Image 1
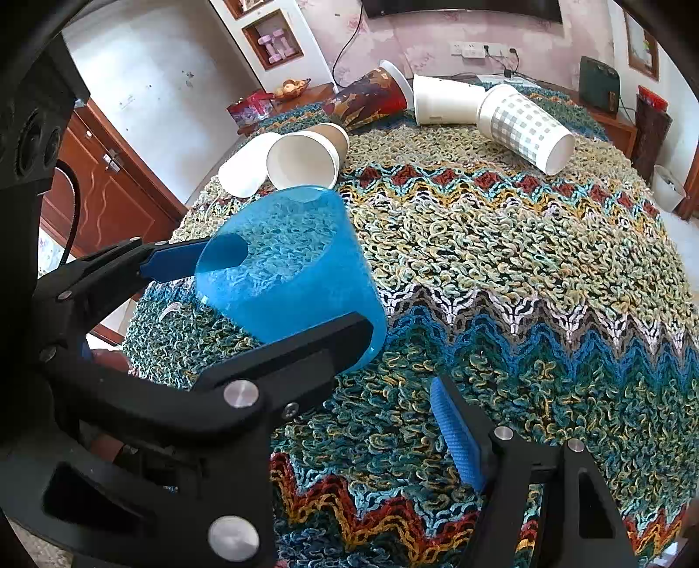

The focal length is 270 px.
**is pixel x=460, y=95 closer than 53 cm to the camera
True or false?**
true

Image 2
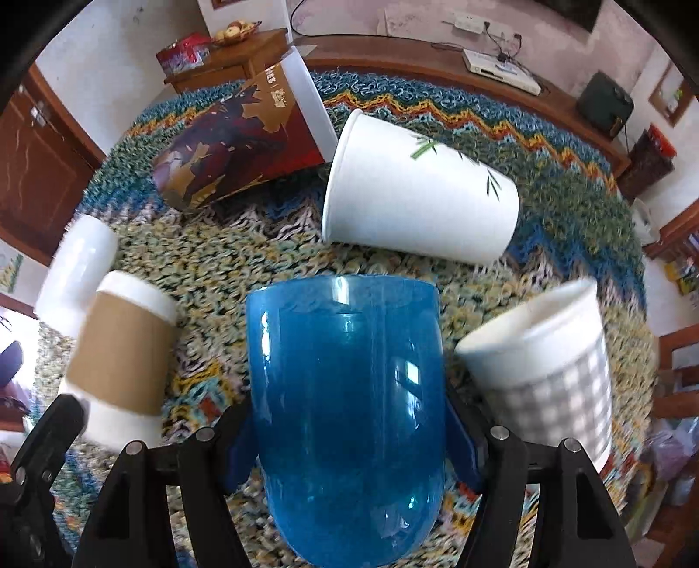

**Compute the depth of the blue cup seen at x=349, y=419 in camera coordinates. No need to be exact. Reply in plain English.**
Roughly 8 cm from the viewpoint.

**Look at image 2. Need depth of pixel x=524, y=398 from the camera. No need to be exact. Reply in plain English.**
8 cm from the camera.

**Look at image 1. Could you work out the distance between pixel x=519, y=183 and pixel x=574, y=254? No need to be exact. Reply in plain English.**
roughly 8 cm

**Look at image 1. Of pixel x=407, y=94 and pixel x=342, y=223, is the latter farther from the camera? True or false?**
false

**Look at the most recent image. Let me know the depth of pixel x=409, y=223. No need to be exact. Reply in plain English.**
It's roughly 11 cm from the lens.

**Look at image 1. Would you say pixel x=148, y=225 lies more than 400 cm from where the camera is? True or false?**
false

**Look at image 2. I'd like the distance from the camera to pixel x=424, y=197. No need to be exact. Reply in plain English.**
10 cm.

